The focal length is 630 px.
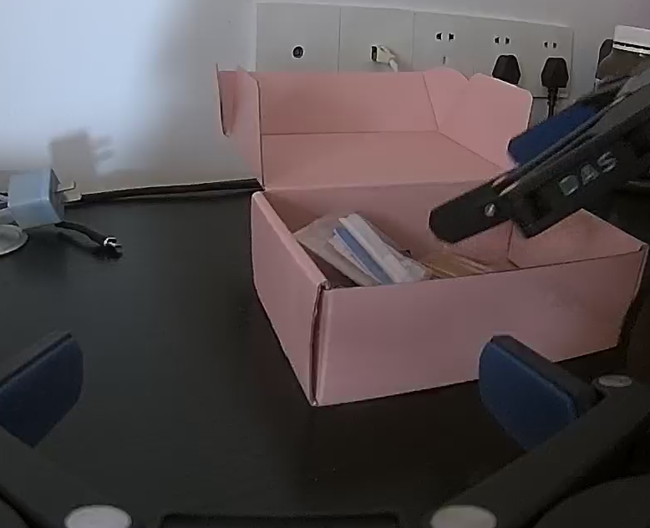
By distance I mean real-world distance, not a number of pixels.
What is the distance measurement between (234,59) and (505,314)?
0.36 m

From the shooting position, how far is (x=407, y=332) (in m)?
0.25

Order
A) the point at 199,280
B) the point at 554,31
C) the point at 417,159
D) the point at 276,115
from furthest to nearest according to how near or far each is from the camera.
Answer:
1. the point at 554,31
2. the point at 276,115
3. the point at 417,159
4. the point at 199,280

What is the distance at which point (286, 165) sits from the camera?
0.37 metres

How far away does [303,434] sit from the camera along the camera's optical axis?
24.2 centimetres

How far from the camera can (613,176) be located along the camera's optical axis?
21.0 cm

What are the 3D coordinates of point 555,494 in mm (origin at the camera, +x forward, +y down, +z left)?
(69, 29, -28)

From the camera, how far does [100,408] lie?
9.57 inches

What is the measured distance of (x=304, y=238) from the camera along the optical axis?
0.29m

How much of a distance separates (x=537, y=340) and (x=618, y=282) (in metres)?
0.05

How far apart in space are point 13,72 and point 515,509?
49.8 centimetres

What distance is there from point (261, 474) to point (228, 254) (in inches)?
8.03

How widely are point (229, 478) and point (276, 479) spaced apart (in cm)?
1.7

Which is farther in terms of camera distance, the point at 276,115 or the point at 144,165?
the point at 144,165

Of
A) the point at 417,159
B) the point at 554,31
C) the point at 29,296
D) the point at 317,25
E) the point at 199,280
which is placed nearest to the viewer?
the point at 29,296

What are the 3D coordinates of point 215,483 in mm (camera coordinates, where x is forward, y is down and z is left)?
(213, 80, 38)

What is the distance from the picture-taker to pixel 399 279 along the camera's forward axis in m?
0.30

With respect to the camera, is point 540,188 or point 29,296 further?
point 29,296

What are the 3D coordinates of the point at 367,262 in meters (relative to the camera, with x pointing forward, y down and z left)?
(0.307, -0.001, -0.021)

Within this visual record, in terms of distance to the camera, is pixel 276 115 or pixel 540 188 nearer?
pixel 540 188

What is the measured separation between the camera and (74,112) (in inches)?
18.85

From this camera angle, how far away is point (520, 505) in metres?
0.07

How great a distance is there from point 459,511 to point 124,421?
19.9 cm
